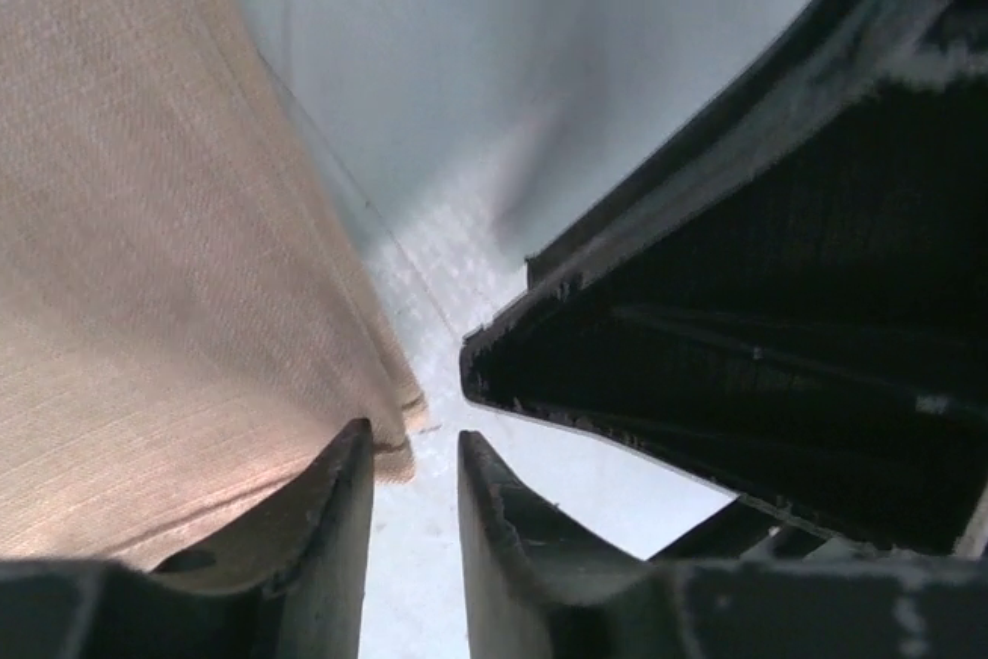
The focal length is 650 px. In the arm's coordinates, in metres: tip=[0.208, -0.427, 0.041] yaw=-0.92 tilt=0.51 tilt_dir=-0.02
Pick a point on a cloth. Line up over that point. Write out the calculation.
Cloth: at (86, 340)
Spot straight below the gripper: (377, 388)
Gap right in the image ~ -0.066 m
Gap up in the image ~ 0.024 m
Image right, in the arm's axes = (cos(yaw), sin(yaw)) = (cos(-0.92), sin(-0.92)) = (0.606, -0.796)
Image up, in the arm's axes = (-sin(yaw), cos(yaw)) = (0.796, 0.606)
Move = gap right * image right + gap up * image up = -0.066 * (0.606, -0.796) + 0.024 * (0.796, 0.606) = (-0.021, 0.067) m
Goal = tip + move = (0.208, -0.427) + (-0.021, 0.067) = (0.187, -0.360) m
Distance to move = sqrt((-0.021)**2 + 0.067**2) = 0.070 m
Lined up already (within 0.02 m)? 0.070 >= 0.02, so no
